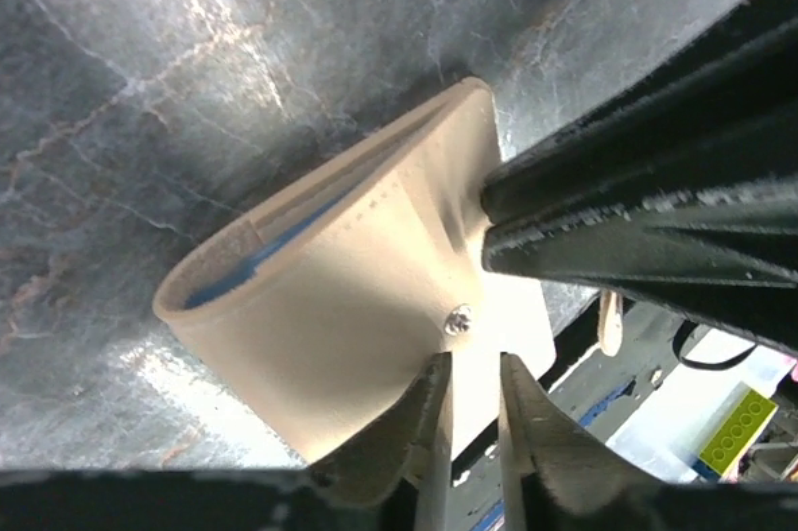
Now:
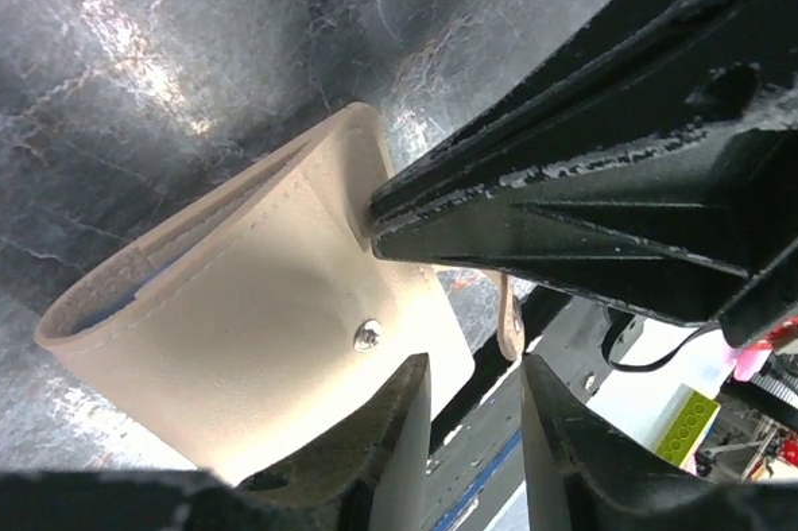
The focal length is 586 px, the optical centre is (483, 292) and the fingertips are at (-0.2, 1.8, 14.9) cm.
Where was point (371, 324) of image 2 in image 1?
[463, 308]
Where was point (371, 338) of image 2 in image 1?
[462, 323]
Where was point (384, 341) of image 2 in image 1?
[477, 328]
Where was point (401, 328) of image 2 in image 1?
[494, 315]
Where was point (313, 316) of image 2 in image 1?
[413, 299]
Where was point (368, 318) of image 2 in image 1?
[462, 303]
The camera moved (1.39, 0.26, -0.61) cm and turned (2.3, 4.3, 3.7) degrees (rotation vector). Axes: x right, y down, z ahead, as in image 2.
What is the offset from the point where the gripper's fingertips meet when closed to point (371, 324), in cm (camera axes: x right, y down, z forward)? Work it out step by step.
In image 1: (463, 308)
Lens distortion: small
With the camera's turn undone = (463, 308) rotated by (-2.3, -4.3, -3.7) degrees = (421, 334)
Parallax in x = 421 - 371 = 50 px
Pixels from centre = 421 - 483 = -62 px
Depth = (focal length * move right - pixels from centre * move ahead) / parallax = (586 * 1.39 - (-62) * (-0.61)) / 50 = (814.54 - 37.82) / 50 = 776.72 / 50 = 15.5 cm
Right of the camera = (x - centre x) * depth / focal length = (371 - 483) * 15.5 / 586 = -3.0 cm
Down from the camera = (y - centre y) * depth / focal length = (324 - 292) * 15.5 / 586 = 0.8 cm
From the fingertips = (right, down, depth) - fingertips = (-3.0, 0.8, 15.5) - (-0.2, 1.8, 14.9) = (-2.8, -1.0, 0.6) cm
Between the fingers? maybe
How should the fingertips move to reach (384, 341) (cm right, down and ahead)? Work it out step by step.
In image 1: (477, 328)
Lens distortion: small
With the camera's turn undone = (477, 328) rotated by (-2.3, -4.3, -3.7) degrees = (436, 354)
Parallax in x = 436 - 384 = 52 px
Pixels from centre = 436 - 483 = -47 px
Depth = (focal length * move right - pixels from centre * move ahead) / parallax = (586 * 1.39 - (-47) * (-0.61)) / 52 = (814.54 - 28.67) / 52 = 785.87 / 52 = 15.1 cm
Right of the camera = (x - centre x) * depth / focal length = (384 - 483) * 15.1 / 586 = -2.6 cm
Down from the camera = (y - centre y) * depth / focal length = (341 - 292) * 15.1 / 586 = 1.3 cm
From the fingertips = (right, down, depth) - fingertips = (-2.6, 1.3, 15.1) - (-0.2, 1.8, 14.9) = (-2.4, -0.5, 0.2) cm
Between the fingers? maybe
